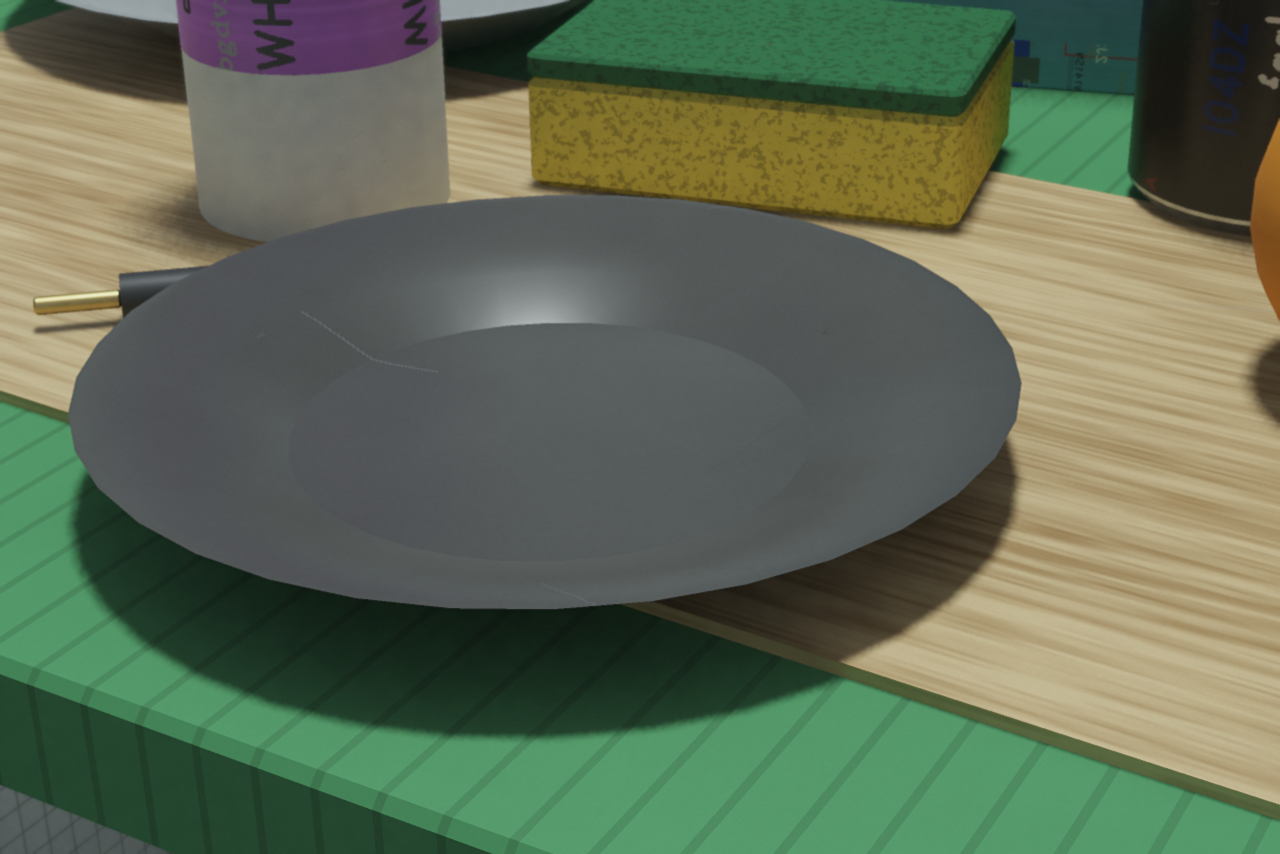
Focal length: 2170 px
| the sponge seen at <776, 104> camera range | 0.497 meters. |
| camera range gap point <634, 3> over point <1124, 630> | 0.203 meters. |
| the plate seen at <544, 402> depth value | 0.412 meters. |
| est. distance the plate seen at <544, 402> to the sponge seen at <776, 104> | 0.121 meters. |
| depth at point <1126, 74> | 0.587 meters. |
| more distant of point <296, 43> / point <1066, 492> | Point <296, 43>. |
